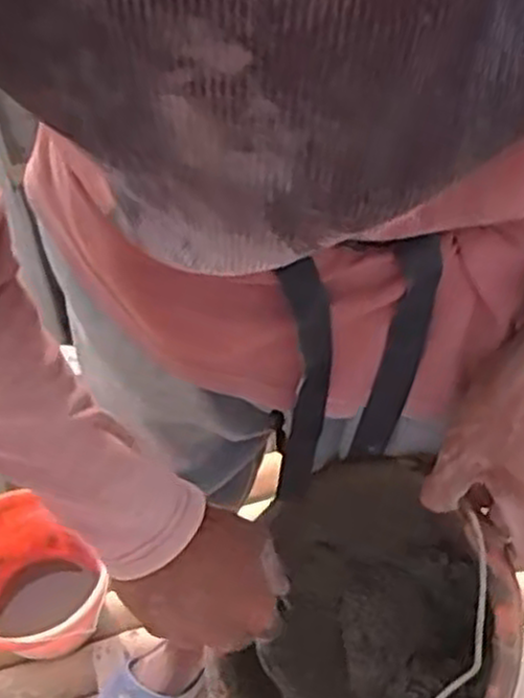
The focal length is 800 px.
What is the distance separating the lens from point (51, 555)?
1.19 metres

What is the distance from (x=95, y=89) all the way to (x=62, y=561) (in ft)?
3.57

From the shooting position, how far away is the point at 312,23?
0.20 meters

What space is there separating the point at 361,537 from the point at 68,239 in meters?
0.31

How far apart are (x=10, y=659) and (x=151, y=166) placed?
3.478 ft

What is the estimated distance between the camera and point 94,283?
513 millimetres

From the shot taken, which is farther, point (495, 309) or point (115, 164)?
point (495, 309)

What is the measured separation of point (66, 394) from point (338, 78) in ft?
0.79

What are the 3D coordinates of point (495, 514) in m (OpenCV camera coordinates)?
(0.151, 0.107, 0.506)

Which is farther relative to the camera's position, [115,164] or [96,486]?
[96,486]

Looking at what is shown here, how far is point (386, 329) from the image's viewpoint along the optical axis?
0.48 meters

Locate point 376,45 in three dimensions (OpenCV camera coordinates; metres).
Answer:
(0.028, -0.071, 0.207)

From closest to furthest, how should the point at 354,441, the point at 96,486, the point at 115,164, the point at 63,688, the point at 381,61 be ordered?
the point at 381,61 → the point at 115,164 → the point at 96,486 → the point at 354,441 → the point at 63,688

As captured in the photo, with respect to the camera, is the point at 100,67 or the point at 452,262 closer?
the point at 100,67

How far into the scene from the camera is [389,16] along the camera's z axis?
201 mm

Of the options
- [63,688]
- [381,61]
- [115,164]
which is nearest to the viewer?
[381,61]

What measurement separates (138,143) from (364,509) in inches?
16.77

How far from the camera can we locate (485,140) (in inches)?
9.41

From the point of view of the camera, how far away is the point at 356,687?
22.29 inches

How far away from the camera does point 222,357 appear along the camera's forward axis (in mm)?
491

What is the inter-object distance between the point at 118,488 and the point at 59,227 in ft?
0.61

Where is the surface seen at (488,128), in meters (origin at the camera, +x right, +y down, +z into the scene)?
(0.064, -0.060, 0.236)

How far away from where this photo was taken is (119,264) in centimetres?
48.6
